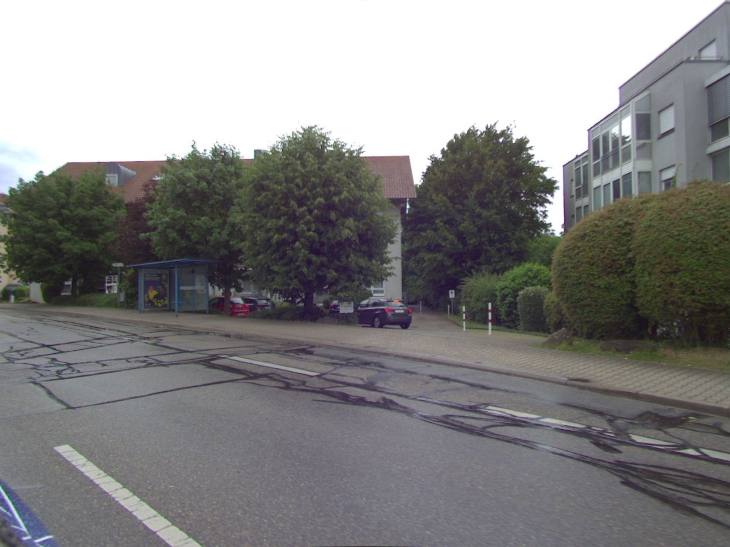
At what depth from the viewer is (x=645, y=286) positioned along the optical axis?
877cm

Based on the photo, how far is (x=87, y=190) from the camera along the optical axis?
2856cm

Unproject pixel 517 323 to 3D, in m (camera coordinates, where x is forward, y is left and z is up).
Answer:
(21.24, -7.15, -2.28)

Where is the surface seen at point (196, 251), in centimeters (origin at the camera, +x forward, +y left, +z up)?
(2026, 748, 94)

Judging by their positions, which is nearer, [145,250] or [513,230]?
[145,250]

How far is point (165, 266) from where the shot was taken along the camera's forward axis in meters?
21.7

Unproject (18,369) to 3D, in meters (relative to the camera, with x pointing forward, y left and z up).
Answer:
(9.14, 6.90, -1.86)

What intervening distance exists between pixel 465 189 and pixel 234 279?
814 inches

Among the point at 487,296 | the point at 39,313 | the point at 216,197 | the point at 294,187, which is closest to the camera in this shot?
the point at 294,187

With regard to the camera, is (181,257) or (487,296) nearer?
(181,257)

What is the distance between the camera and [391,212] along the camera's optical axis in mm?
18339

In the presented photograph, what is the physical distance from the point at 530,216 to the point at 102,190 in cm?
3014

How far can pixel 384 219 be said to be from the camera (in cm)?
1884

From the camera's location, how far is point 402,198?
3497 centimetres

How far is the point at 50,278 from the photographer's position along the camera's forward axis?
28.8 m

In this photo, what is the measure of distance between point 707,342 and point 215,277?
1842 centimetres

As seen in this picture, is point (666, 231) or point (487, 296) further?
point (487, 296)

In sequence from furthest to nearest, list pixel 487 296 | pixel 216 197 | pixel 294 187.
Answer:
1. pixel 487 296
2. pixel 216 197
3. pixel 294 187

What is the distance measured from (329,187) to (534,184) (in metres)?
18.1

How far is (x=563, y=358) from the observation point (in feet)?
30.3

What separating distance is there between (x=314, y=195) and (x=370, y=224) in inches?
87.4

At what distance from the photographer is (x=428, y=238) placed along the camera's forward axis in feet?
102

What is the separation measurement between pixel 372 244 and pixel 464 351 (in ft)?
24.1
